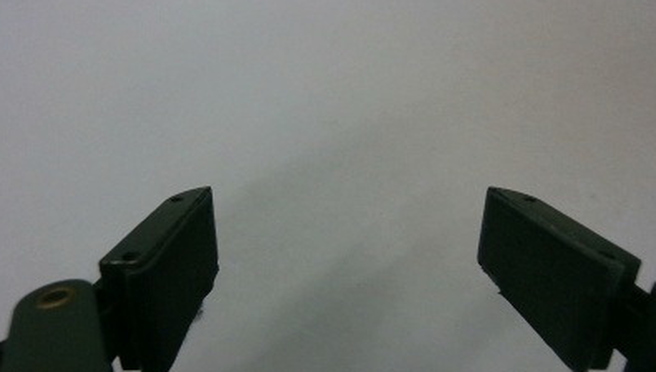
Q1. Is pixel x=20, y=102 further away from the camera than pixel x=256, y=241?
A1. Yes.

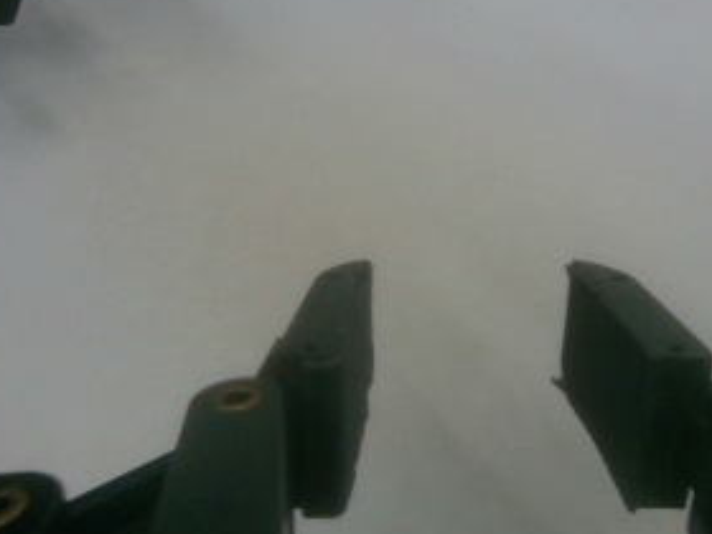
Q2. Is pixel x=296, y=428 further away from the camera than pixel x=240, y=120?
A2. No.

